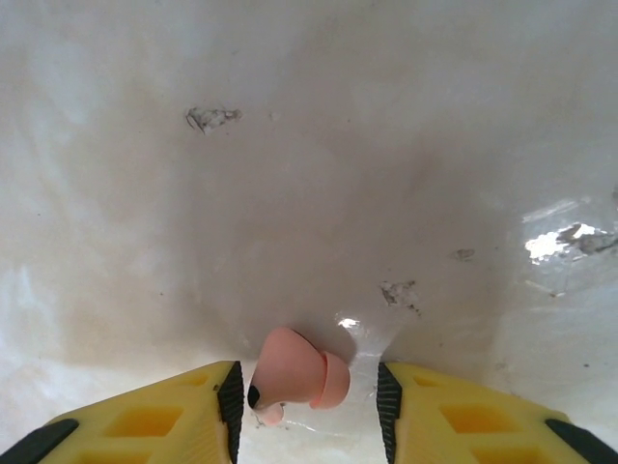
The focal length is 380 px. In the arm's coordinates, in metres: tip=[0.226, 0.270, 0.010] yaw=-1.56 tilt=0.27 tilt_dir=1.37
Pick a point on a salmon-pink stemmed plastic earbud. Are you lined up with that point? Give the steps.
Salmon-pink stemmed plastic earbud: pixel (293, 372)
Where the gripper would land: (311, 379)
Gap right in the image: about -0.002 m
Gap up in the image: about 0.008 m
Image right, in the arm's axes = (cos(yaw), sin(yaw)) = (cos(-1.56), sin(-1.56)) = (0.011, -1.000)
Image up, in the arm's axes = (-sin(yaw), cos(yaw)) = (1.000, 0.011)
Move = gap right * image right + gap up * image up = -0.002 * (0.011, -1.000) + 0.008 * (1.000, 0.011) = (0.008, 0.002) m
Goal = tip + move = (0.226, 0.270) + (0.008, 0.002) = (0.234, 0.272) m
Length of the move = sqrt(0.008^2 + 0.002^2) = 0.008 m
Lined up (within 0.02 m)? 0.008 < 0.02, so yes
